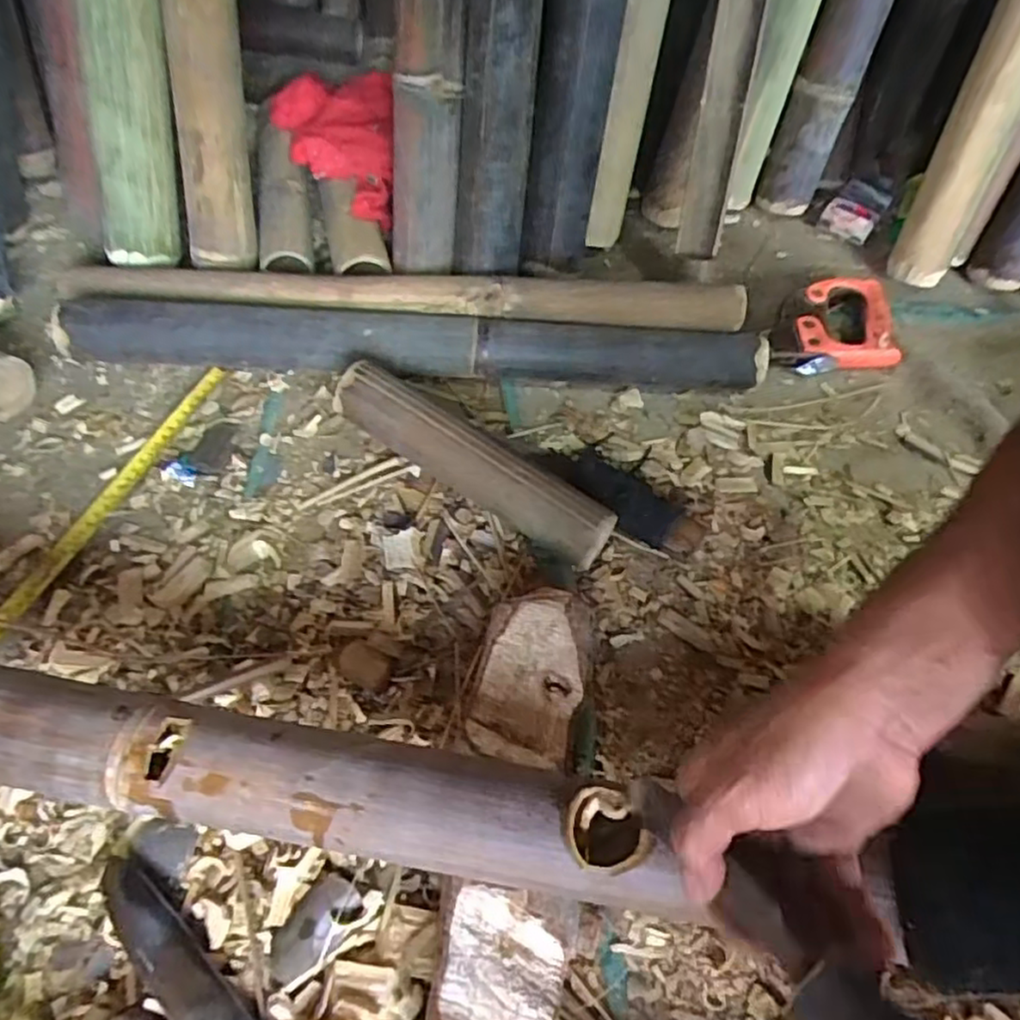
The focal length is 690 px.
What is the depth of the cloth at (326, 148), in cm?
73.5
